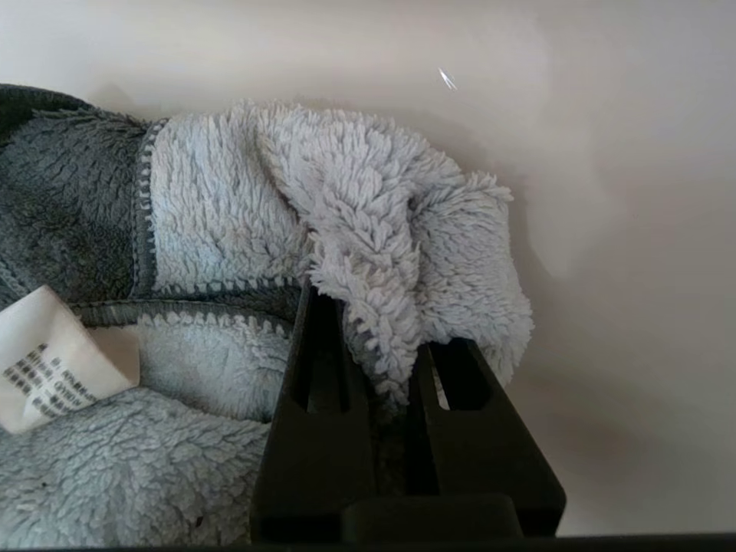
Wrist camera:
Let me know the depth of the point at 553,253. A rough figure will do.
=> 11 centimeters
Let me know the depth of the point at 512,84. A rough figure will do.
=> 10 centimeters
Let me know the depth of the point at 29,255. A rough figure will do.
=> 12 centimeters
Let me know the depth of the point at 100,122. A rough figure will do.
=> 12 centimeters
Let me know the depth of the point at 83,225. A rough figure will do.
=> 12 centimeters
